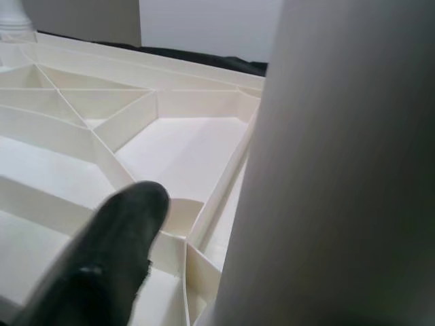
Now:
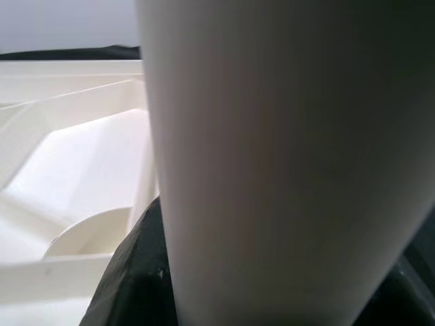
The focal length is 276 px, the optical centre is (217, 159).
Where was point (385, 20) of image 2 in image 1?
out of view
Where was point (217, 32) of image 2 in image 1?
out of view
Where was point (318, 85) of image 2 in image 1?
out of view
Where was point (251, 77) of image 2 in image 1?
out of view
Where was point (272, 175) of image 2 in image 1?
out of view
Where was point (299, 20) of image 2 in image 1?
out of view
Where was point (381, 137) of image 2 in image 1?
out of view
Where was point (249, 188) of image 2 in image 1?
[421, 244]
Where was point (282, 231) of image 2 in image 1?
out of view
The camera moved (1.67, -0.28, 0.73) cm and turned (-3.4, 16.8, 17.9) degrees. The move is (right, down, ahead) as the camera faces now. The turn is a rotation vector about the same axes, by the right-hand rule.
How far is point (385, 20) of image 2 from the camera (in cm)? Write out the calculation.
In image 1: out of view, so can't triangulate
Depth: about 3.7 cm
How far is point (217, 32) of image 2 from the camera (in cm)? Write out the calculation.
In image 1: out of view, so can't triangulate
Depth: about 4.2 cm
